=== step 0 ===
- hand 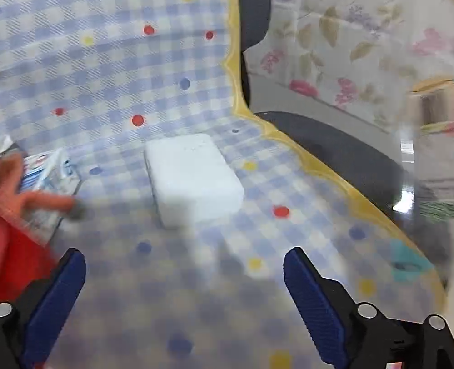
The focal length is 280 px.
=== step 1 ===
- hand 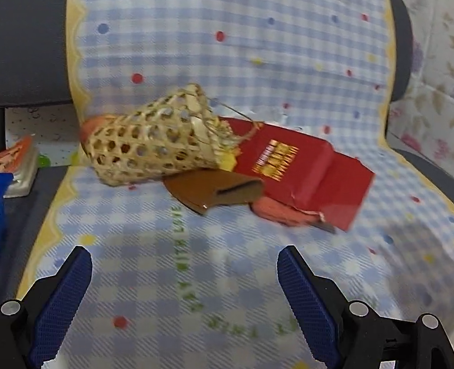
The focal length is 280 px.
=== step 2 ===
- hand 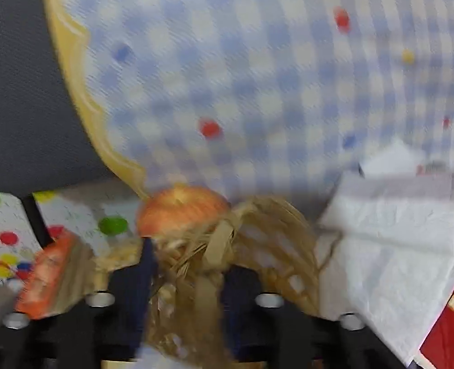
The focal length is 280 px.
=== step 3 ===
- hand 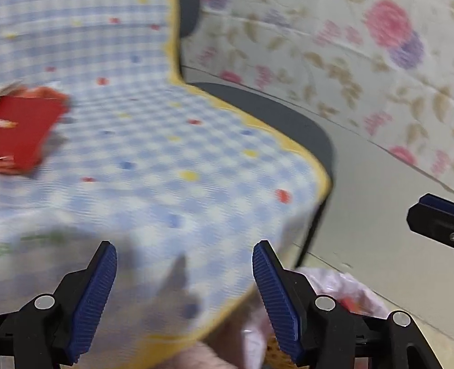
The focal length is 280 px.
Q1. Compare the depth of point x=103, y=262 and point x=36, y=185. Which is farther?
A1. Point x=36, y=185.

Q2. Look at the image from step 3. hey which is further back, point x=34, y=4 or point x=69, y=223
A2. Point x=34, y=4.

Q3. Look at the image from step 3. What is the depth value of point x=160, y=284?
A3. Approx. 8.0 inches.

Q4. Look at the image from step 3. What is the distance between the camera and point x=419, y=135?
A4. Approx. 20.7 inches.

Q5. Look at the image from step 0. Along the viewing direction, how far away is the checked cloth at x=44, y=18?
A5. Approx. 8.0 inches.

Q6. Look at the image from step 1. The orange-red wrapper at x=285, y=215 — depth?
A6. Approx. 10.0 inches.

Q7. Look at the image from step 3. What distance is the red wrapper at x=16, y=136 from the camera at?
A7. Approx. 7.9 inches.

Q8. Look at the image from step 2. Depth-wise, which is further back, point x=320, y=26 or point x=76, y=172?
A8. Point x=76, y=172.

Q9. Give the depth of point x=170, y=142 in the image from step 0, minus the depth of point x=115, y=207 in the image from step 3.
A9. 2.7 inches.

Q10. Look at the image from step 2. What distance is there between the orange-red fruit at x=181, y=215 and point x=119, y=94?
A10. Approx. 4.1 inches.

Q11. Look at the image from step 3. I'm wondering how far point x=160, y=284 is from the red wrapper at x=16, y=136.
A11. Approx. 7.4 inches.

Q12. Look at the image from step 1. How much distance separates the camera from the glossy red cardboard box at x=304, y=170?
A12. Approx. 10.3 inches.

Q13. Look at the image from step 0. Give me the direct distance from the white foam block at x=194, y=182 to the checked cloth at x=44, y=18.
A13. Approx. 9.0 inches.

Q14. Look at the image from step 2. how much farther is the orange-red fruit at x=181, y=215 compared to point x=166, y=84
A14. Approx. 1.3 inches.

